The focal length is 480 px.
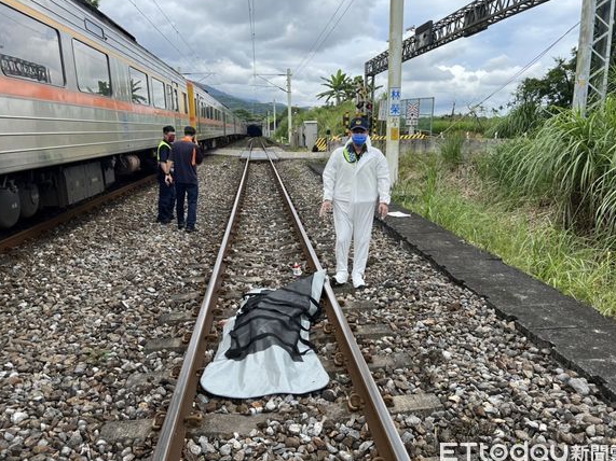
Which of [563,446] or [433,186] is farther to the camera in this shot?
[433,186]

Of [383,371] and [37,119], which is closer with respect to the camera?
[383,371]

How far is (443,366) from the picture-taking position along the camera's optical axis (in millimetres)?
3249

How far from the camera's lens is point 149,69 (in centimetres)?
1210

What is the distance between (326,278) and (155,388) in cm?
201

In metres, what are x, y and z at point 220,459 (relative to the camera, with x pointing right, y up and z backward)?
(-0.43, -1.14, -2.41)

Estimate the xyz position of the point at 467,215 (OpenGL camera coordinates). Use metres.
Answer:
(2.52, 0.23, -7.62)

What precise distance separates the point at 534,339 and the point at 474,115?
10.3m

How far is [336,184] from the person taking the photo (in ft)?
16.0

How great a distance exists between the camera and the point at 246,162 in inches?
772

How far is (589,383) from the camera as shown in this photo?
298 cm

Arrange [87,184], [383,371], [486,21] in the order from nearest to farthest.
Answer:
[383,371] < [87,184] < [486,21]

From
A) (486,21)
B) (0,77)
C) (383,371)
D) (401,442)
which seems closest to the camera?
(401,442)

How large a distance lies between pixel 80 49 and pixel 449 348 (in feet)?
23.8

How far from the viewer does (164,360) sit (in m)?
3.40

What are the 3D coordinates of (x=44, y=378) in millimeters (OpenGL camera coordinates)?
(-1715, -967, -3170)

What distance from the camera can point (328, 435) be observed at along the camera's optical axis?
2.58 meters

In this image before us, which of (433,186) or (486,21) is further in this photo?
(486,21)

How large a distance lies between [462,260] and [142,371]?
3726mm

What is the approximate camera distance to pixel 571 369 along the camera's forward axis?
3148 mm

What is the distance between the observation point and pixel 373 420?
2574mm

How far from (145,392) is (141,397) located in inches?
2.3

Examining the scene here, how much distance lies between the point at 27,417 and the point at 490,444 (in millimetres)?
2544
